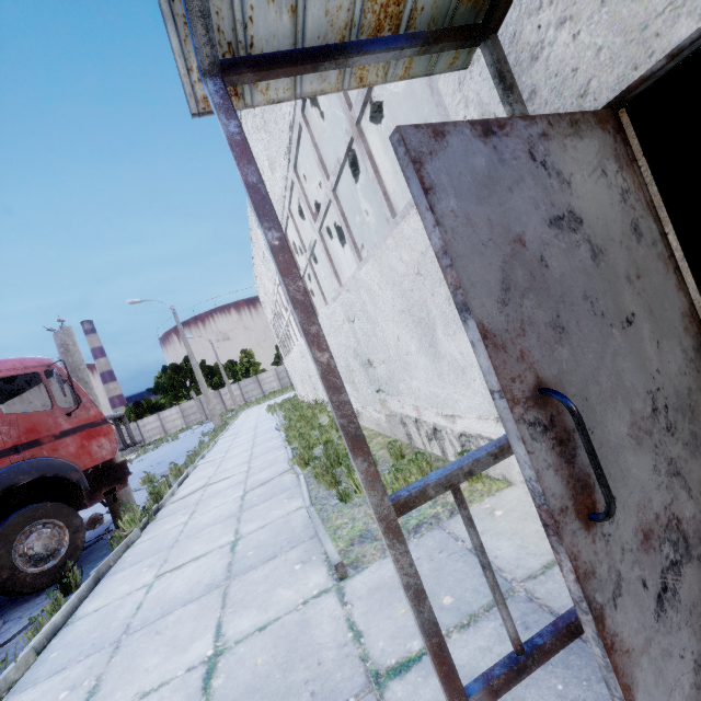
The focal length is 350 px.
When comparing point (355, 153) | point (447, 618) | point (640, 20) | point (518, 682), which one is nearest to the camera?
point (640, 20)

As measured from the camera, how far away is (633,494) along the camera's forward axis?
1.17 meters

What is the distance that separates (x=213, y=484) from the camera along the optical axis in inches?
324

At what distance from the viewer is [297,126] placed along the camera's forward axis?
204 inches

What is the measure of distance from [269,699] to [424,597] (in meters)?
1.44

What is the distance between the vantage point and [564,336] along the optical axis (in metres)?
1.16

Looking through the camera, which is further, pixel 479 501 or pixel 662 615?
pixel 479 501

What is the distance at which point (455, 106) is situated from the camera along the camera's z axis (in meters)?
2.29

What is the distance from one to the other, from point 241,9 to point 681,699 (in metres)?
2.80

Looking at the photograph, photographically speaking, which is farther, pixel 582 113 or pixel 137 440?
pixel 137 440

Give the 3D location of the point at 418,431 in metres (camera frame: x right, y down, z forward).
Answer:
(0.98, 1.15, 5.02)

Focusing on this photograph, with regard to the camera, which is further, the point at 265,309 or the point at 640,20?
the point at 265,309

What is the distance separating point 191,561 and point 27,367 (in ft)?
15.2

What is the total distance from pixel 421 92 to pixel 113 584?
11351 mm

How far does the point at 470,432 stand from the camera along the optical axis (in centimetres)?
366

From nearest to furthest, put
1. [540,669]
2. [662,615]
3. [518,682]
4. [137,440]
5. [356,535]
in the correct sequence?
[662,615] < [518,682] < [540,669] < [356,535] < [137,440]

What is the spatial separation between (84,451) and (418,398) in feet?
20.2

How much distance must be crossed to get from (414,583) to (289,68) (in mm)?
2219

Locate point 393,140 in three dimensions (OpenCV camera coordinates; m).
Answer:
(0.13, -0.63, 1.05)

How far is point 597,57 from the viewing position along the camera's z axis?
4.89 ft

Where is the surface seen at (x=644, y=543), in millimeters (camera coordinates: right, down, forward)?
(966, 635, 1151)

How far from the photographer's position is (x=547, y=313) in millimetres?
1144

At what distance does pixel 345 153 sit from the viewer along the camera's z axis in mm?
4078
